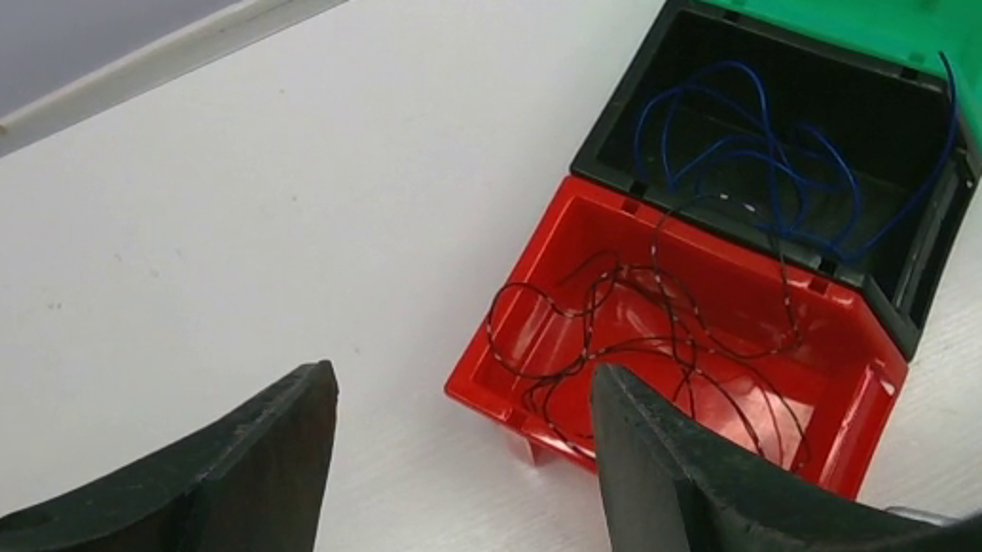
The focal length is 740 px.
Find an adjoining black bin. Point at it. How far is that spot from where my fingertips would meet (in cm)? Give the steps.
Where the fingertips would meet: pixel (461, 376), depth ~ 14.9 cm
Adjoining black bin: pixel (884, 112), depth ~ 37.9 cm
Ahead = object depth - fingertip depth = 37.9 - 14.9 = 23.0 cm
Right of the fingertips ~ 20.9 cm
Down from the fingertips ~ -11.0 cm
Total distance = sqrt(ahead**2 + right**2 + down**2) = sqrt(23.0**2 + 20.9**2 + (-11.0)**2) = 33.0 cm
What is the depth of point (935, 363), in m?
0.376
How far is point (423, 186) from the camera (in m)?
0.453
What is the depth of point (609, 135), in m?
0.365
